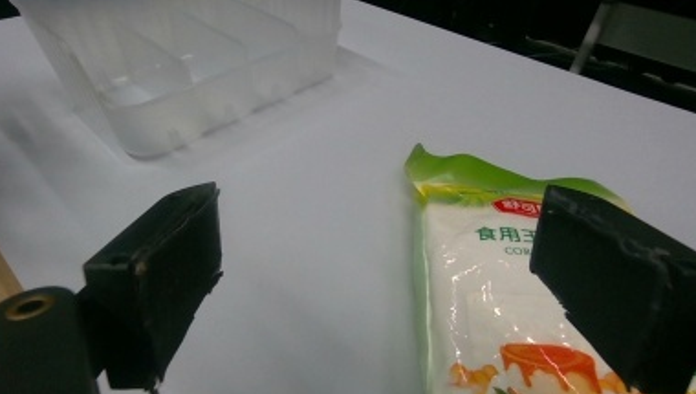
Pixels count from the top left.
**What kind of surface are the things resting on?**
A plain white tabletop

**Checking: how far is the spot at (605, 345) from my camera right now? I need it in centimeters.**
Roughly 7 centimeters.

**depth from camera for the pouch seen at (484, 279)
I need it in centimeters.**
It's about 20 centimeters away.

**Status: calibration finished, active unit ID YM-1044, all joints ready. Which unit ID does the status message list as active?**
YM-1044

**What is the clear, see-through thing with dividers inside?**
A plastic container

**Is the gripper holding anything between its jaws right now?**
No, the jaws are open and not holding anything.

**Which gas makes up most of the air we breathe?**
Nitrogen

